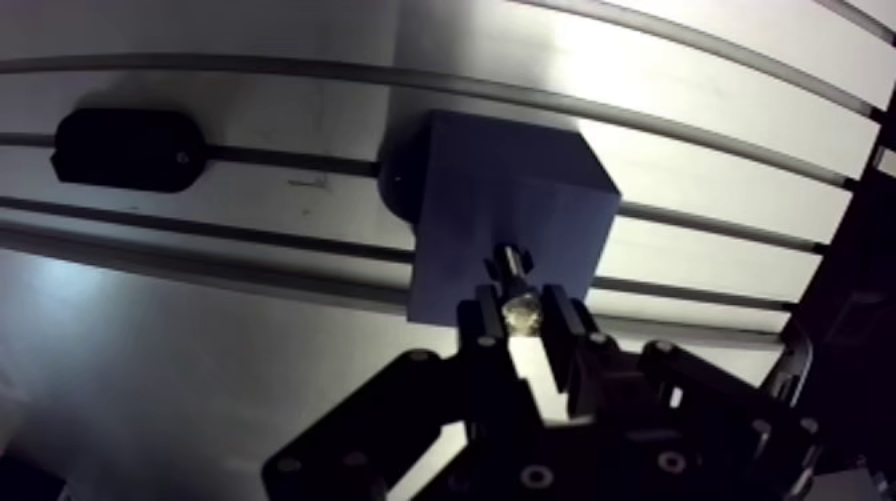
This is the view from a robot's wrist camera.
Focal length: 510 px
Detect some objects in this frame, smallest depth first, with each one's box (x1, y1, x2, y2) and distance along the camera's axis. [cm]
1. blue box: [408, 112, 621, 325]; 18.1 cm
2. black plastic part: [52, 109, 208, 193]; 24.0 cm

